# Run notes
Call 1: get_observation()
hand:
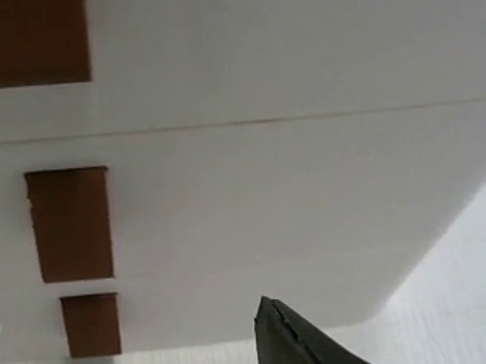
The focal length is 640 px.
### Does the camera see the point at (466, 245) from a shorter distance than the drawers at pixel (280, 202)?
no

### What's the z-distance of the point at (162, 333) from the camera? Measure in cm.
25.4

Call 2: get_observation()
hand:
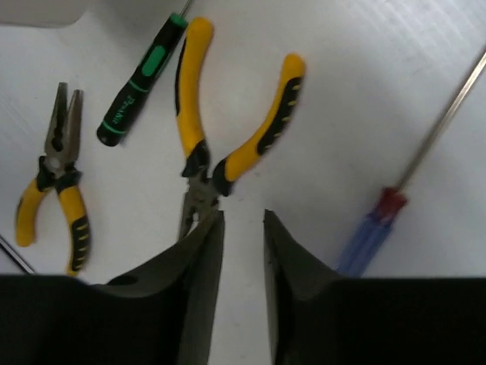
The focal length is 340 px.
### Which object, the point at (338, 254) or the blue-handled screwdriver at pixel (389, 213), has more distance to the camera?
point at (338, 254)

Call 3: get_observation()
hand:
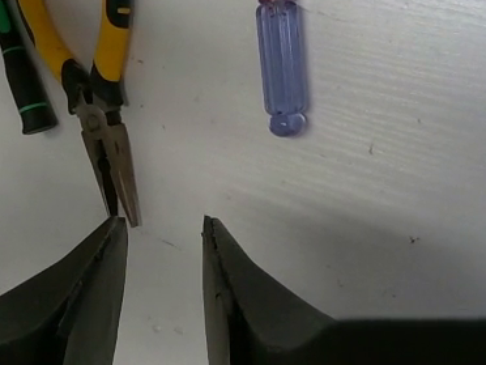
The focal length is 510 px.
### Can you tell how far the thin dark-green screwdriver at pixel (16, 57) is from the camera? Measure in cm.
27.5

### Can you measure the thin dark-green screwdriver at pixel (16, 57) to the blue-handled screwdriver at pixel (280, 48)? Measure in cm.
15.7

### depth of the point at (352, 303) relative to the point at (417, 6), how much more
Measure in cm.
4.2

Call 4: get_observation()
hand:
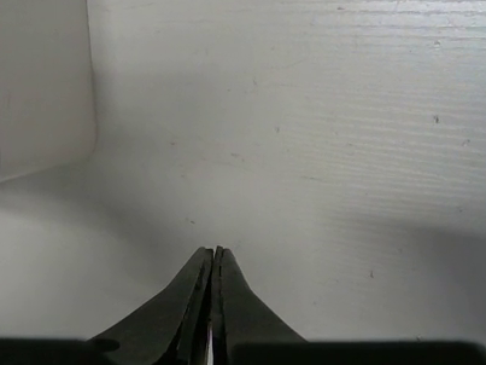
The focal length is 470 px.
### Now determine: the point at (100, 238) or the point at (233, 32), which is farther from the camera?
point at (100, 238)

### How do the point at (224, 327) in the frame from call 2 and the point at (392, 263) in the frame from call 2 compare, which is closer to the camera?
point at (392, 263) in the frame from call 2

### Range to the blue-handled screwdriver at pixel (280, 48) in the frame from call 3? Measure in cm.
21.1

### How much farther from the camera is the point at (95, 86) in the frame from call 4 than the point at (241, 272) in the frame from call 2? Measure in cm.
7.7

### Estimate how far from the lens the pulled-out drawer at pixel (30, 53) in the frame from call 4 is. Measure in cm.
28.7

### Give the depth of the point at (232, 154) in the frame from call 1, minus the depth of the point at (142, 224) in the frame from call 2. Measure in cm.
-10.3

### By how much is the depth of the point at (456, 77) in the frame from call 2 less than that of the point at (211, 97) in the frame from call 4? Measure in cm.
11.5

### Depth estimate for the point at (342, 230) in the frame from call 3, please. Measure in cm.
23.2

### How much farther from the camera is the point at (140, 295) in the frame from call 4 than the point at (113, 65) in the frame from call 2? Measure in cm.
12.9

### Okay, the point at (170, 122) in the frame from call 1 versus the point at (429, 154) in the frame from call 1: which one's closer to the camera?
point at (170, 122) in the frame from call 1

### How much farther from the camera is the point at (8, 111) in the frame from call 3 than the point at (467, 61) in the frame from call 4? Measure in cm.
10.0

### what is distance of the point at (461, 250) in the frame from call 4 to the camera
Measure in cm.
22.3

